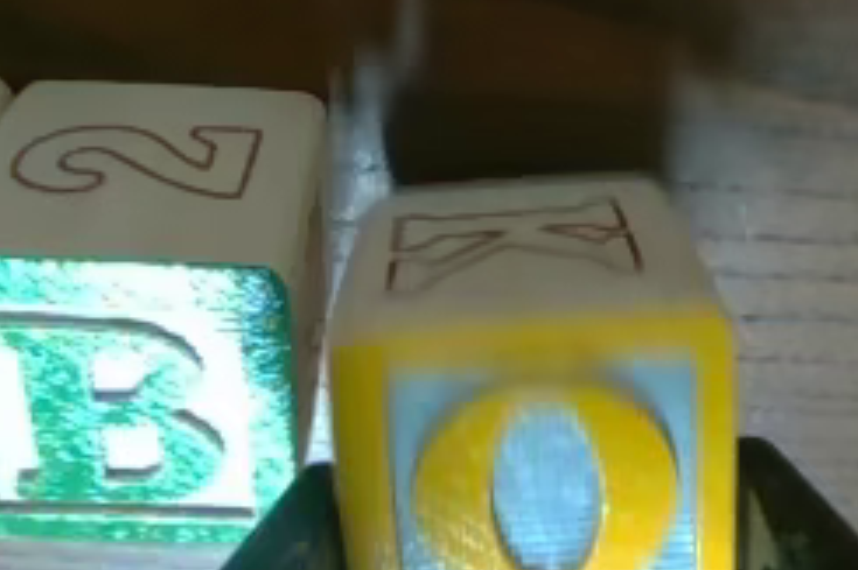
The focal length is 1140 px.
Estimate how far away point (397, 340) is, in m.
0.09
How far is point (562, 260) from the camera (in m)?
0.09
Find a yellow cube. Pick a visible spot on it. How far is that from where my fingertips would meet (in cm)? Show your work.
Where the fingertips would meet: pixel (508, 548), depth ≈ 9.5 cm
Yellow cube: pixel (534, 333), depth ≈ 8.5 cm
Ahead = object depth − fingertip depth = 8.5 − 9.5 = -1.0 cm
Right of the fingertips ≈ 0.2 cm
Down from the fingertips ≈ -2.0 cm
Distance = √(ahead² + right² + down²) = √((-1.0)² + 0.2² + (-2.0)²) = 2.2 cm
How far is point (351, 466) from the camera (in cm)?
8.6
